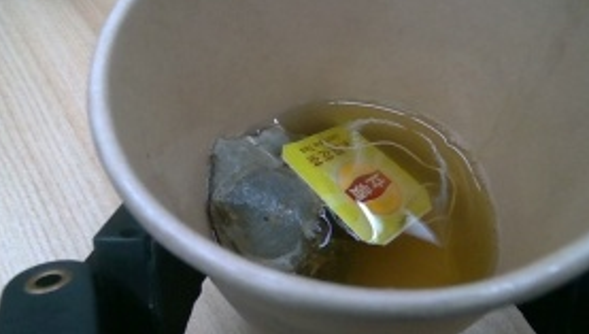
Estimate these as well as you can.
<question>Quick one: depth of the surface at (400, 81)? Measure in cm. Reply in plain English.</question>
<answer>Looking through the camera, the surface at (400, 81) is about 10.3 cm away.</answer>
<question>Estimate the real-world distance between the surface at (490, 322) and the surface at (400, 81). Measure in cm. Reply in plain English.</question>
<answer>The direct distance between the surface at (490, 322) and the surface at (400, 81) works out to 6.5 cm.</answer>
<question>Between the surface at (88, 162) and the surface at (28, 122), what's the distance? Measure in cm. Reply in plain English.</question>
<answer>Measured point to point, the surface at (88, 162) and the surface at (28, 122) are 3.2 cm apart.</answer>
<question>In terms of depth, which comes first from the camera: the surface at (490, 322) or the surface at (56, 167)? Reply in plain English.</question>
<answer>Between the surface at (490, 322) and the surface at (56, 167), the one that comes first in depth is the surface at (490, 322).</answer>
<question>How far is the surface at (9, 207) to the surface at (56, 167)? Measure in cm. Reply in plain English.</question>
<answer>The vector from the surface at (9, 207) to the surface at (56, 167) has a length of 1.8 cm.</answer>
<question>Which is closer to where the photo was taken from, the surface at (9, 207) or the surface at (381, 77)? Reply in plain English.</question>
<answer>Comparing how far the surface at (9, 207) and the surface at (381, 77) are from the camera, the nearer is the surface at (381, 77).</answer>
